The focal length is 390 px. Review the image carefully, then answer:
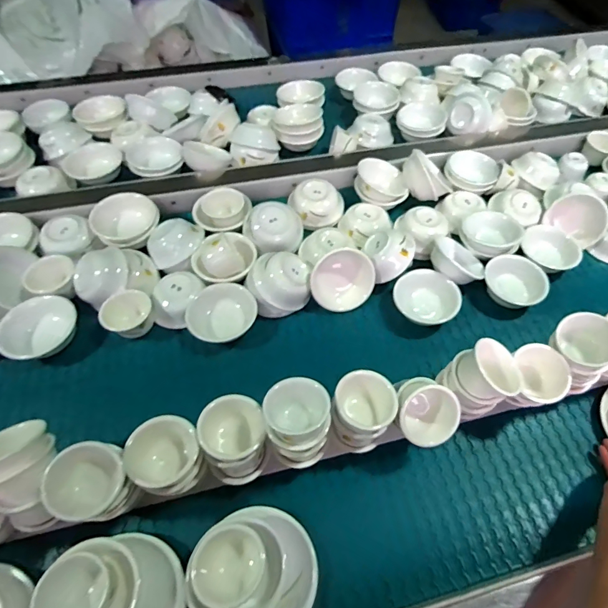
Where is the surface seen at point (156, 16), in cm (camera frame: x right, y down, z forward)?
(-45.2, -89.8, 129.9)

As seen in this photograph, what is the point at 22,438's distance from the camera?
1.538 ft

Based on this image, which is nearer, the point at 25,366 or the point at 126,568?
the point at 126,568

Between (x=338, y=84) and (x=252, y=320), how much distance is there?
0.74 m

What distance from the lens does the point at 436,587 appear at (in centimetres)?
46.3

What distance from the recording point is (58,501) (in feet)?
1.39

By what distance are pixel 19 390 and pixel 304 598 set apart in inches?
20.66

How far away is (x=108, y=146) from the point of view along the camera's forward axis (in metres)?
0.91

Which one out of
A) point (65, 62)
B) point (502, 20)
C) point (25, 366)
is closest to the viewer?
point (25, 366)

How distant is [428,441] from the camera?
477 millimetres

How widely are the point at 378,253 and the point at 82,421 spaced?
1.738 ft

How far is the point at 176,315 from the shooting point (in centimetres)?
68.4

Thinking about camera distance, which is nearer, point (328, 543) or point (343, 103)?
point (328, 543)

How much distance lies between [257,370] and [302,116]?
0.62 metres

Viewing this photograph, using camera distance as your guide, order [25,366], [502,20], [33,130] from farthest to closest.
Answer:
[502,20] → [33,130] → [25,366]

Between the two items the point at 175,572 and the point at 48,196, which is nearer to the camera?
the point at 175,572

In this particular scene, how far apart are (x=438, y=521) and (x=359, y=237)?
0.49m

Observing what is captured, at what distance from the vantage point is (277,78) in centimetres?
106.8

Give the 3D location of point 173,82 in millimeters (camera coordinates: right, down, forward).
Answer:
(-322, -559, 1041)

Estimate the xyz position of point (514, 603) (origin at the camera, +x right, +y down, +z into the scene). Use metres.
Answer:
(0.236, 0.335, 0.409)

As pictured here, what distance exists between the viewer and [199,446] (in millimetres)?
466

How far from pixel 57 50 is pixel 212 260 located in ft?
3.34

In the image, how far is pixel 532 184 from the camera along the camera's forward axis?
816mm
